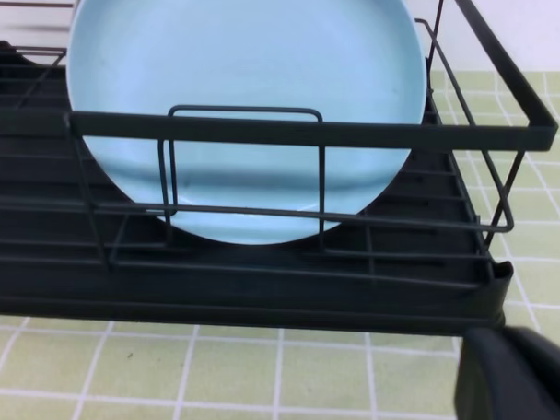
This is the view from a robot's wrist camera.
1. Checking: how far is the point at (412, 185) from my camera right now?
roughly 16.8 in
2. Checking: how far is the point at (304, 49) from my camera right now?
roughly 13.1 in
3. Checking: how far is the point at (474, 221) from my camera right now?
roughly 14.9 in
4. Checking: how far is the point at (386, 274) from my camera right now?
roughly 13.8 in
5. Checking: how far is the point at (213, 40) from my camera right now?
roughly 12.9 in
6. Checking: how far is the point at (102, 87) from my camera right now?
roughly 12.9 in
